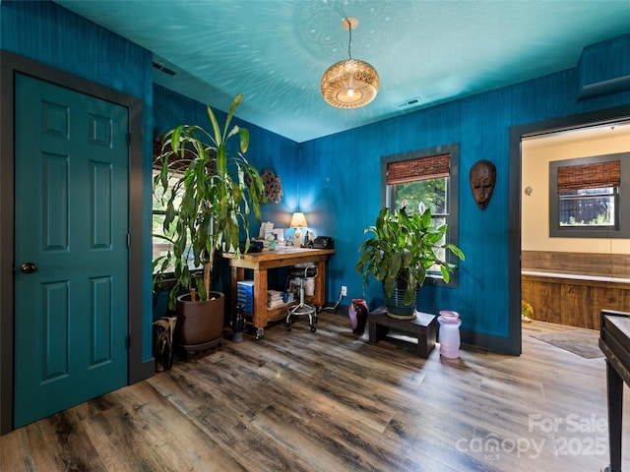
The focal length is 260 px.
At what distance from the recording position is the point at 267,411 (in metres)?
1.73

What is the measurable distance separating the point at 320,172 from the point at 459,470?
363 cm

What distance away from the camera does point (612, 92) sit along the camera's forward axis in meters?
2.15

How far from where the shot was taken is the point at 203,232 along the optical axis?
2.26 m

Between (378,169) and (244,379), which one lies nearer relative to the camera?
(244,379)

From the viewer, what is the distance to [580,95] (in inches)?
86.7

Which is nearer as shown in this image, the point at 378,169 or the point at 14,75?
the point at 14,75

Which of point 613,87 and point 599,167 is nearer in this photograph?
point 613,87

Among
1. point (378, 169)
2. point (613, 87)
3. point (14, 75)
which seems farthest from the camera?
point (378, 169)

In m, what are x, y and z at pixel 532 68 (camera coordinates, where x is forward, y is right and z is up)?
(2.32, 1.94, 1.50)

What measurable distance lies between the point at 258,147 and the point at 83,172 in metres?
2.26

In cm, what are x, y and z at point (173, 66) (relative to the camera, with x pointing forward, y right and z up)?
(238, -129, 156)

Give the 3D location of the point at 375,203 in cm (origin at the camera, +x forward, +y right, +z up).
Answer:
(356, 83, 45)

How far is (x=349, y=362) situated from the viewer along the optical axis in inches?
94.7

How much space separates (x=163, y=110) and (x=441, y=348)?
376cm

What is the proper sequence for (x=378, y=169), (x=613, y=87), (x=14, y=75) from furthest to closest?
(x=378, y=169)
(x=613, y=87)
(x=14, y=75)

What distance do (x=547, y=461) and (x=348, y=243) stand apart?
9.09 ft

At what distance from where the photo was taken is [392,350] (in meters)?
2.65

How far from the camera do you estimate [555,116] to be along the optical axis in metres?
2.39

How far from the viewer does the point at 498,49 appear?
2080mm

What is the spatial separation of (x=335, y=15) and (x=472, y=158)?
79.3 inches

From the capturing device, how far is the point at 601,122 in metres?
2.20

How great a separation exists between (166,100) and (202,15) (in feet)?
4.24
